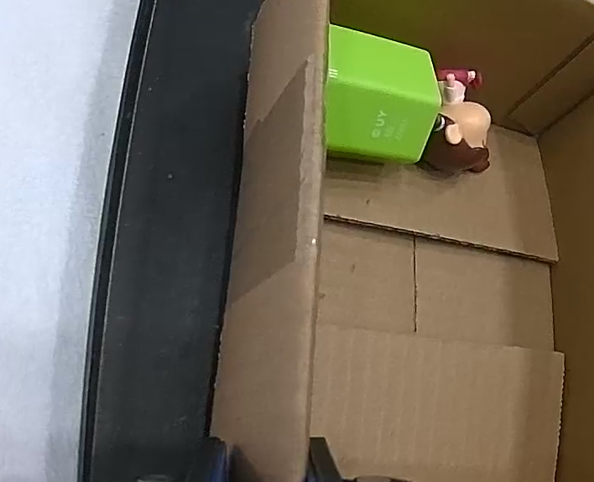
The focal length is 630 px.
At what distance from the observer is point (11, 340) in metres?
0.20

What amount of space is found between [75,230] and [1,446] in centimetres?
8.3

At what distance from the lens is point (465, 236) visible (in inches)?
10.42

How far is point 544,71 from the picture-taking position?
25.8cm

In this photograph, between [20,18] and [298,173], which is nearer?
[298,173]

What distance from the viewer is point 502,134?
0.29 m

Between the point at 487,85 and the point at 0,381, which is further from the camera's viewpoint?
the point at 487,85

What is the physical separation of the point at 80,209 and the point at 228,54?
0.10 meters

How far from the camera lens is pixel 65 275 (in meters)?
0.21

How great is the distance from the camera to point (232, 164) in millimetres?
252

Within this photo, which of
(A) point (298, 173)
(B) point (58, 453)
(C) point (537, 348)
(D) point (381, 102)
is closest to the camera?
(A) point (298, 173)

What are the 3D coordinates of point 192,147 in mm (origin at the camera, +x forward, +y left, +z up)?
(249, 42, 38)

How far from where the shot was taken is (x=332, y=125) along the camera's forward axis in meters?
0.22

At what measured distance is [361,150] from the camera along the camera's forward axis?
0.23 m

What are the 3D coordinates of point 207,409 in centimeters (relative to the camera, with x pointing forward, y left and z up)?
(21.5, 3.2, -6.0)

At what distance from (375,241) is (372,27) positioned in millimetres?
88

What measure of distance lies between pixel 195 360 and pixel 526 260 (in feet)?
0.51

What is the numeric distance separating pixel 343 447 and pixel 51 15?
219mm

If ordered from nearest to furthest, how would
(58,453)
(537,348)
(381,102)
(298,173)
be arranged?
1. (298,173)
2. (58,453)
3. (381,102)
4. (537,348)

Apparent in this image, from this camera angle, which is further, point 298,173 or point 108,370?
point 108,370

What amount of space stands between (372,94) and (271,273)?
8.7 centimetres

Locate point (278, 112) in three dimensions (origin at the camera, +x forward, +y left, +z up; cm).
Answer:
(18.4, 0.5, 3.8)

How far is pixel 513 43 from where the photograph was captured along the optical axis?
0.800ft
